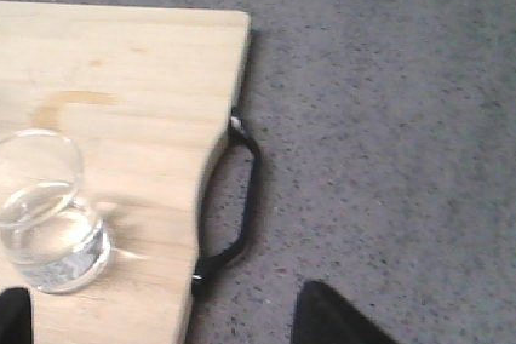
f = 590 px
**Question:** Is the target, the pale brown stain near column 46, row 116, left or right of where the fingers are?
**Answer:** Left, judging by the image.

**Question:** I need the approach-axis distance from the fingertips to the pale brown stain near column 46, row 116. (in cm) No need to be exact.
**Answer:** Something like 23 centimeters.

